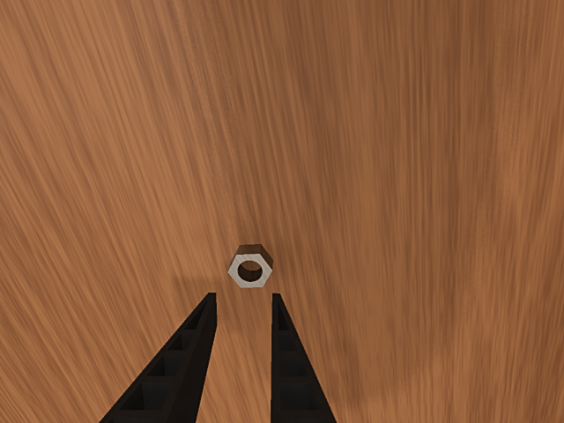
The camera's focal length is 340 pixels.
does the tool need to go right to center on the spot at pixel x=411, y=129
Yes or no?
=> Yes.
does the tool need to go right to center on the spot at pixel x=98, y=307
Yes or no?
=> No.
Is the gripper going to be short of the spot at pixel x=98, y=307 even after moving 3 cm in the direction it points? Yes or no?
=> Yes.
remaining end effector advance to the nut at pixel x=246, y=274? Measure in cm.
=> 4 cm.
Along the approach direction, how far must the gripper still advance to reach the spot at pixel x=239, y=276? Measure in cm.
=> 4 cm.
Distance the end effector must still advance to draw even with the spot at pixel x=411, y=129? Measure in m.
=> 0.04 m.
